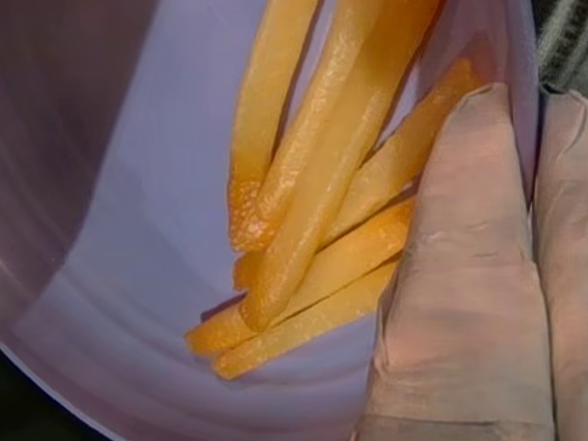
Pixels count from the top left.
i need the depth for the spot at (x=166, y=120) Roughly 216 mm.
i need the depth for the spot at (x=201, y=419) Roughly 207 mm.
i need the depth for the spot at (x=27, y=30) Roughly 225 mm.
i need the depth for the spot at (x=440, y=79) Roughly 149 mm.
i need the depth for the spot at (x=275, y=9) Roughly 168 mm.
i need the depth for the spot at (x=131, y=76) Roughly 217 mm.
